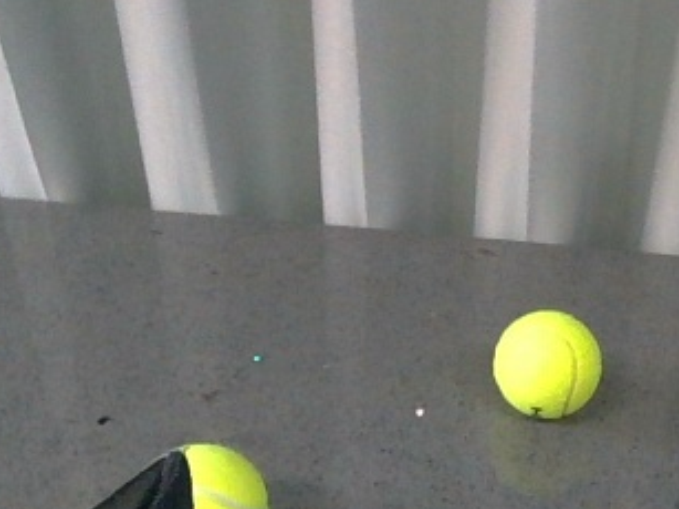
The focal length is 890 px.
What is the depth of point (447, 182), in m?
0.748
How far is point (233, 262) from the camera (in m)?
0.707
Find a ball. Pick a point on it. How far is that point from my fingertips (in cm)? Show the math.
Where the fingertips would meet: pixel (543, 493), depth ~ 10.2 cm
Ball: pixel (547, 361), depth ~ 52.9 cm
Ahead = object depth - fingertip depth = 52.9 - 10.2 = 42.7 cm
Right of the fingertips ~ 4.0 cm
Down from the fingertips ~ 1.1 cm
Total distance = sqrt(ahead**2 + right**2 + down**2) = sqrt(42.7**2 + 4.0**2 + 1.1**2) = 42.9 cm
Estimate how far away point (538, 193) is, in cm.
73.2
